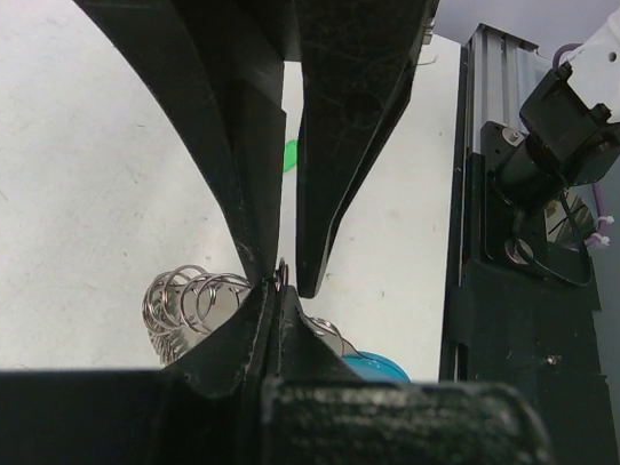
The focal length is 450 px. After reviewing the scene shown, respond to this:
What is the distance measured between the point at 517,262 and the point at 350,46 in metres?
0.41

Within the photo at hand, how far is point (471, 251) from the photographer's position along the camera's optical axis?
0.44 meters

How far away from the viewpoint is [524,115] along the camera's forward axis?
0.41 meters

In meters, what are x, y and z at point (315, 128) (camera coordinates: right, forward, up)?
(0.001, 0.099, 0.023)

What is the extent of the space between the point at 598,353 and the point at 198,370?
45.0 centimetres

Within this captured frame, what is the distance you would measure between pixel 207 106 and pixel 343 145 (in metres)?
0.03

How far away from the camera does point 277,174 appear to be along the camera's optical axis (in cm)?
14.8

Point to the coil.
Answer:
(184, 305)

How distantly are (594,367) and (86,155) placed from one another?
1.598 ft

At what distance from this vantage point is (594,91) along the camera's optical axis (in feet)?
1.15

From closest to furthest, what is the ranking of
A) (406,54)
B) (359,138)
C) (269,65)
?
1. (406,54)
2. (359,138)
3. (269,65)

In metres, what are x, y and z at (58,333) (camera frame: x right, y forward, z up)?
(-0.175, 0.304, -0.070)

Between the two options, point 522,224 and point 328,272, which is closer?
point 328,272

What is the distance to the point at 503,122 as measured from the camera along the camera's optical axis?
563 millimetres

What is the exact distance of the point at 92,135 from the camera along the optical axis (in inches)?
15.62

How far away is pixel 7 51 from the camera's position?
0.42 meters

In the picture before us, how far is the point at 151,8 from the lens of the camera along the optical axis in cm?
7.7

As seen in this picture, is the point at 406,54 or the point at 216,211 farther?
the point at 216,211
